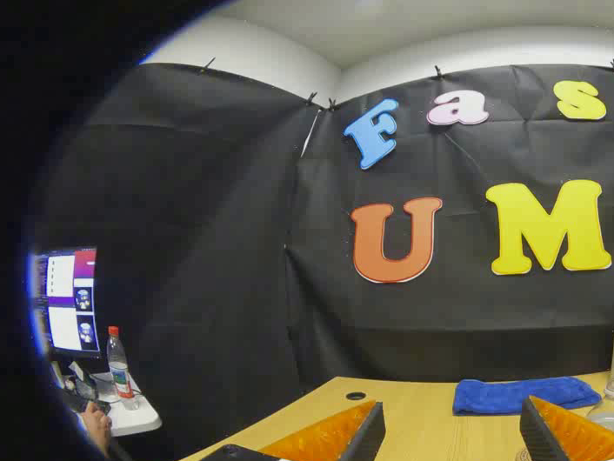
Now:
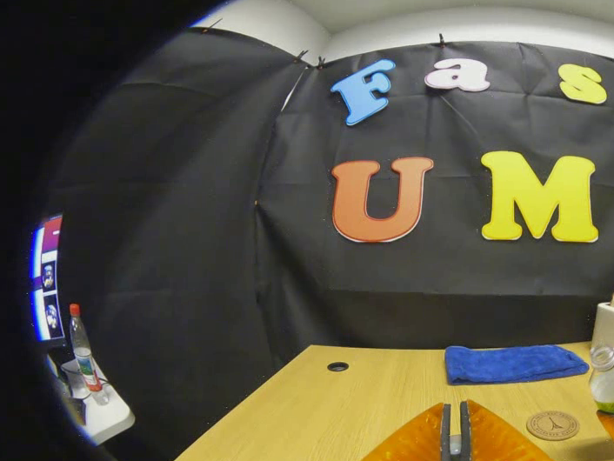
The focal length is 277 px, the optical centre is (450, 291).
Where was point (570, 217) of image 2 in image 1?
[580, 244]
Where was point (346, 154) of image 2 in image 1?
[362, 197]
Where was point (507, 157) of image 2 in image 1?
[511, 189]
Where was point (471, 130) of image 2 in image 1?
[475, 164]
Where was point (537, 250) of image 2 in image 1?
[549, 281]
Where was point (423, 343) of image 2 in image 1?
[441, 376]
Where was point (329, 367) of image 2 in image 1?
[347, 396]
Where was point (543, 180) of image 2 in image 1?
[548, 209]
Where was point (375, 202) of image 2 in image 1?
[390, 244]
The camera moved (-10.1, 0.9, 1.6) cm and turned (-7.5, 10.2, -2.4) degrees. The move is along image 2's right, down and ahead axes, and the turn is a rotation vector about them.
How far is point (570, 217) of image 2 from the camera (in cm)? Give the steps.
Same point in image 1: (580, 244)
Lens distortion: too large to triangulate
Estimated depth ≈ 71.7 cm
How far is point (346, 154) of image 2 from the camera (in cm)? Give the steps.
Same point in image 1: (362, 197)
Lens distortion: too large to triangulate
Estimated depth ≈ 75.3 cm
